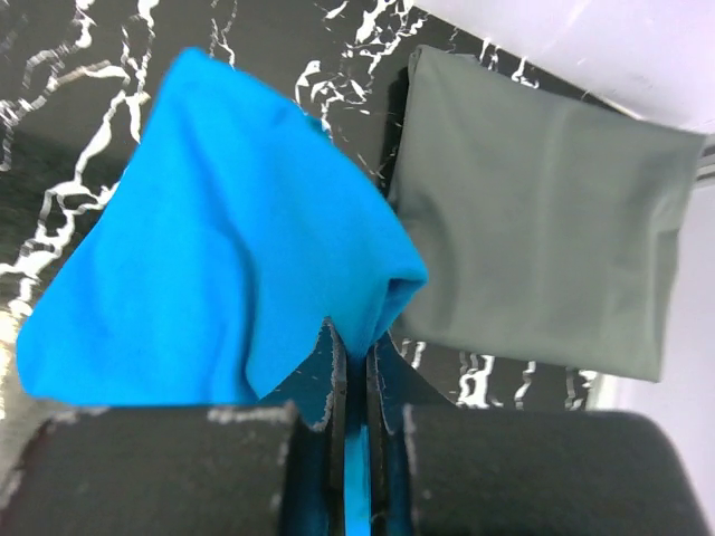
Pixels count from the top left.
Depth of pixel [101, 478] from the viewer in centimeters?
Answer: around 3.0 centimetres
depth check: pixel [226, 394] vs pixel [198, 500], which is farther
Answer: pixel [226, 394]
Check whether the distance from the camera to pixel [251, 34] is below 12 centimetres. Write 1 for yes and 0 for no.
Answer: 0
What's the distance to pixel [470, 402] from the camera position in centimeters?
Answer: around 31.0 centimetres
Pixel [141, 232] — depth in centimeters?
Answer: around 24.0 centimetres
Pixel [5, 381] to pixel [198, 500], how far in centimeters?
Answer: around 27.9 centimetres
